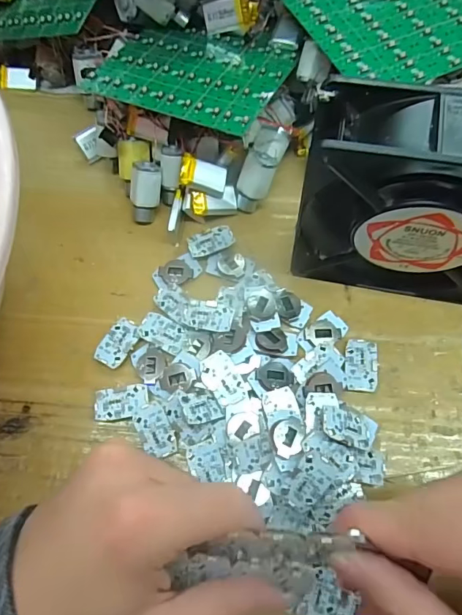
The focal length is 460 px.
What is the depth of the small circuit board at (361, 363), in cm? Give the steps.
Edges: (361, 339), (361, 392)
Physical span ≈ 3.0 cm
Span in the image = 392 − 339 = 53 px
Depth = focal length × physical span ÷ span in the image = 460 × 3.0 ÷ 53 = 26.0 cm
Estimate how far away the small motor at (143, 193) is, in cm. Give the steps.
Edges: (146, 161), (143, 224)
Physical span ≈ 4.1 cm
Span in the image = √((146 − 143)² + (224 − 161)²) = 63 px
Depth = focal length × physical span ÷ span in the image = 460 × 4.1 ÷ 63 = 29.9 cm
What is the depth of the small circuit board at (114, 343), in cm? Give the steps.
Edges: (133, 322), (102, 365)
Physical span ≈ 3.1 cm
Span in the image = √((133 − 102)² + (365 − 322)²) = 53 px
Depth = focal length × physical span ÷ span in the image = 460 × 3.1 ÷ 53 = 26.9 cm
